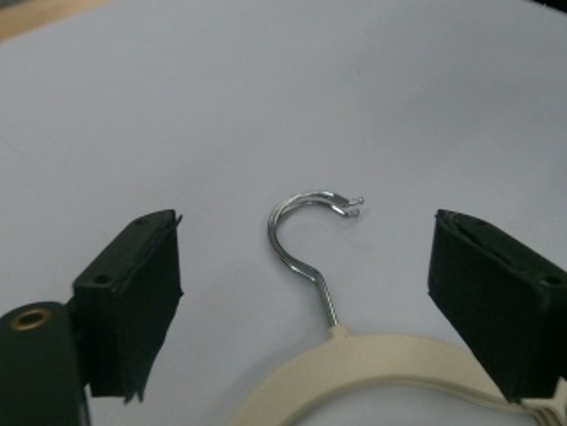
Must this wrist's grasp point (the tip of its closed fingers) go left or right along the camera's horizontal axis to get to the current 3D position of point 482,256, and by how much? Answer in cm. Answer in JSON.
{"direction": "right", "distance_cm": 3.8}

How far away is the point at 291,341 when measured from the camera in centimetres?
17.0

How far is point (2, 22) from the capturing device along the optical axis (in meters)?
0.325

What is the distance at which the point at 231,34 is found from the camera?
0.300 meters

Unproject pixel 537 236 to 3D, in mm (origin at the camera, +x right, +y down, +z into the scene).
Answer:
(134, 13, 209)

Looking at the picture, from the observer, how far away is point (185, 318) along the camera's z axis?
172 mm

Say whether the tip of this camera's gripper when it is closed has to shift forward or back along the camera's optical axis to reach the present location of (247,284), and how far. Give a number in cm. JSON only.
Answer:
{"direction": "forward", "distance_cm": 7.0}

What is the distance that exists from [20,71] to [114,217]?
0.155 meters

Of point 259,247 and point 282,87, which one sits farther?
point 282,87

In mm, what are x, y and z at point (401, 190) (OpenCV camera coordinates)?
(67, -13, 222)

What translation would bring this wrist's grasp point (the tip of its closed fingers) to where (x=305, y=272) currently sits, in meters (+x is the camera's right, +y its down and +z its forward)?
(0.007, 0.021, 0.074)

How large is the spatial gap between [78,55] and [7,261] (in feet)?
0.557

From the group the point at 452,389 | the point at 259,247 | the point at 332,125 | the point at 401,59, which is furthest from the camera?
the point at 401,59

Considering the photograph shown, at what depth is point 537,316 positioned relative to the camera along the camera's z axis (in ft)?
0.228

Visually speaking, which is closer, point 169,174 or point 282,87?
point 169,174

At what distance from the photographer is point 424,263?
0.196 metres

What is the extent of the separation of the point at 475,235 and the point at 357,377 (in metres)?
0.099

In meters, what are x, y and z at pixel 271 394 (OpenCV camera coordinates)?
(-0.005, 0.074, 0.155)

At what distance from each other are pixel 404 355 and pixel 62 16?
0.350 meters

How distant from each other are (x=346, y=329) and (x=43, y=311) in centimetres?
13.4

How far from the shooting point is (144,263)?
0.242 feet

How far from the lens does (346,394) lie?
159mm

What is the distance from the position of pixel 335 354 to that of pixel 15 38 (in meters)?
0.324

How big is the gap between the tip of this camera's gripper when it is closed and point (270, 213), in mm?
95

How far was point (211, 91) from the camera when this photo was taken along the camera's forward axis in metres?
0.261

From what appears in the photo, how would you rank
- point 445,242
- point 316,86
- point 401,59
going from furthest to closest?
point 401,59 > point 316,86 > point 445,242
